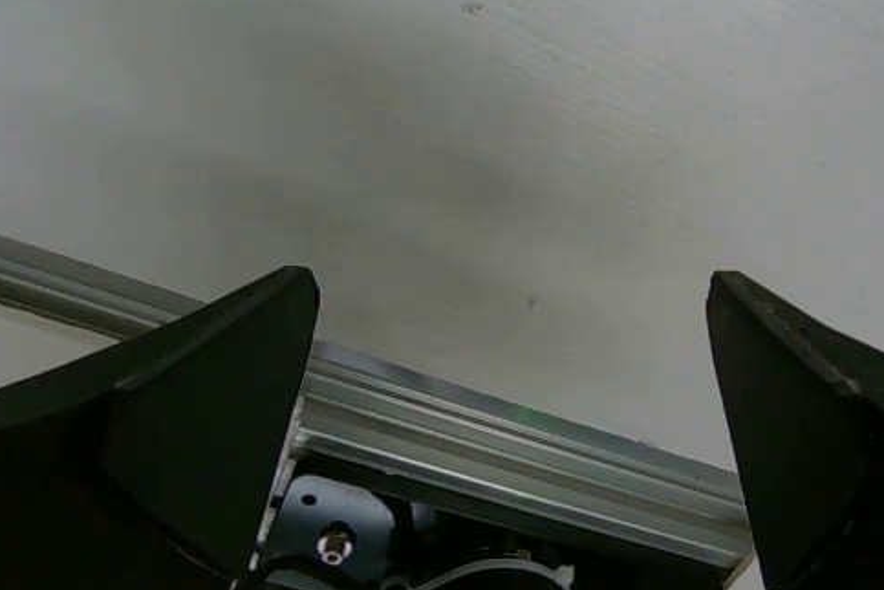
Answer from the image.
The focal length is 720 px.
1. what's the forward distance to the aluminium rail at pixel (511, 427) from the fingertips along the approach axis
About 0.031 m
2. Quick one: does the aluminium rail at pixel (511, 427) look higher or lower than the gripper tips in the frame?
Lower
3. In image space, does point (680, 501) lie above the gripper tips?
No
